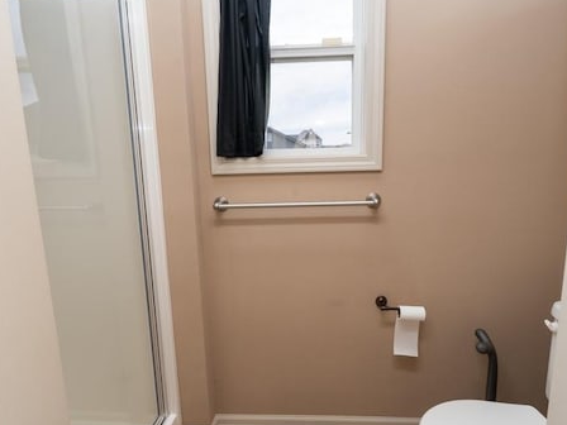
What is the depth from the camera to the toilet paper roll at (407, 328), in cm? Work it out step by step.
Edges: (412, 305), (403, 356)
True span across the view ≈ 21.4 cm
Span in the image = √((412 - 403)² + (356 - 305)²) = 52 px
Focal length ≈ 380 px
Distance = focal length × true span / span in the image = 380 × 21.4 / 52 = 156.4 cm
